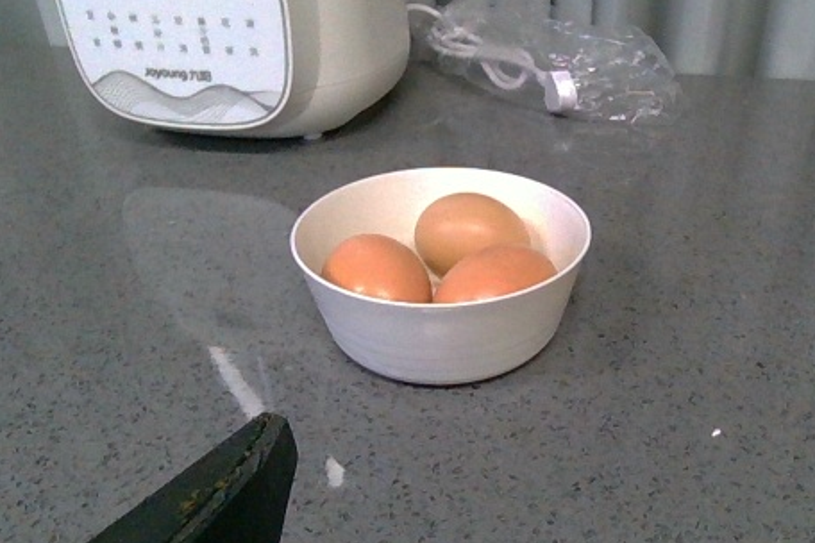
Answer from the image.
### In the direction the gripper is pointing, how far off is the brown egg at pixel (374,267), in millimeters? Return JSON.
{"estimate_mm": 159}

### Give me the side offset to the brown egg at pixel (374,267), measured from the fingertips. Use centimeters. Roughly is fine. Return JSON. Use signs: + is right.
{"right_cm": -6}

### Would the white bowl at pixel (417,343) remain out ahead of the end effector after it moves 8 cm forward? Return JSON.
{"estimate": true}

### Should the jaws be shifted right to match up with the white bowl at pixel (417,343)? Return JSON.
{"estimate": false}

